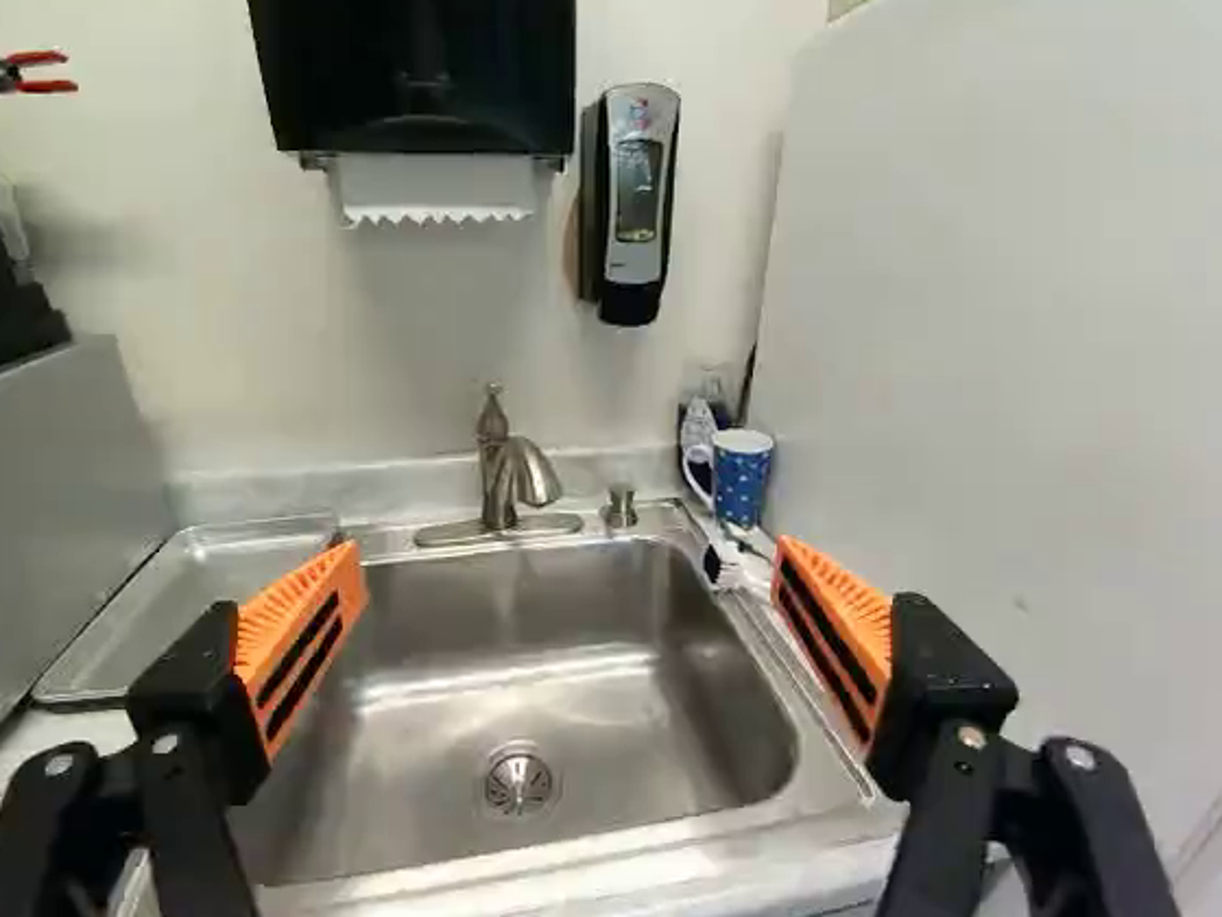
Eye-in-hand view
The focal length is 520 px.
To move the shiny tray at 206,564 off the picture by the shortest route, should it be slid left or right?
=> left
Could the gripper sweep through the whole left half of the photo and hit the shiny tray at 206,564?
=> yes
